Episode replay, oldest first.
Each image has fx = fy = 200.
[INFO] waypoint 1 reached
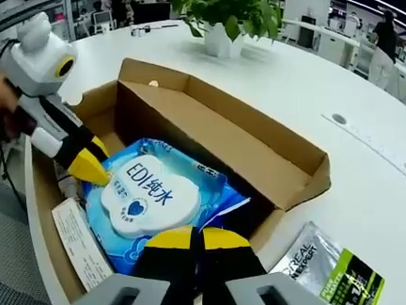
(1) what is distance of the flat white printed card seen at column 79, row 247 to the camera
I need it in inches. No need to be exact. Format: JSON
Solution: {"estimate_in": 5}
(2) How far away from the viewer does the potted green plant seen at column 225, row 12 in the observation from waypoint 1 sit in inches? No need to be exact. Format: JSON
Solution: {"estimate_in": 19}
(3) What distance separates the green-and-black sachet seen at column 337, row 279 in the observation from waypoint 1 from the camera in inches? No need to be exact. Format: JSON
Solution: {"estimate_in": 6}
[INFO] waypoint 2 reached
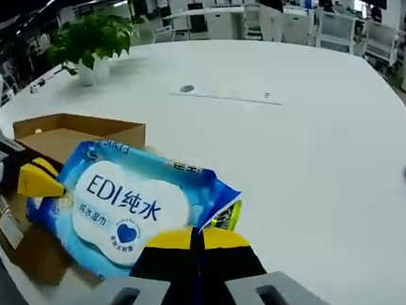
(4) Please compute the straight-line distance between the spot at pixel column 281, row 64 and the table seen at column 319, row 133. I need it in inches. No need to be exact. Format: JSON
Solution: {"estimate_in": 15}
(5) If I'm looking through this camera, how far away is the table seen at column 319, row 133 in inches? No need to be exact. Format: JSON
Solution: {"estimate_in": 13}
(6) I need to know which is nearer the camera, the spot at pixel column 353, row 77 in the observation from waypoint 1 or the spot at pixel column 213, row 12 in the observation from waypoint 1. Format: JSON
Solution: {"estimate": "spot at pixel column 213, row 12 in the observation from waypoint 1"}
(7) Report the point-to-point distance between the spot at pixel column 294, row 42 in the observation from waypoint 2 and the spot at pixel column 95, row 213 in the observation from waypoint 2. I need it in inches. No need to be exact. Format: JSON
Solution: {"estimate_in": 117}
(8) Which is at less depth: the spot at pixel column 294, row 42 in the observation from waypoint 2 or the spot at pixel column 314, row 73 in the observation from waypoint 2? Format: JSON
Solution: {"estimate": "spot at pixel column 314, row 73 in the observation from waypoint 2"}
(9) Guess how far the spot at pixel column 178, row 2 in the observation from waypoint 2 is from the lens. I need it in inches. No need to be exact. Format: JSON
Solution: {"estimate_in": 168}
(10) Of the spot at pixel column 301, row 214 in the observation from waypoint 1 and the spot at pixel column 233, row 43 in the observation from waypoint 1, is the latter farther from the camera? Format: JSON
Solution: {"estimate": true}
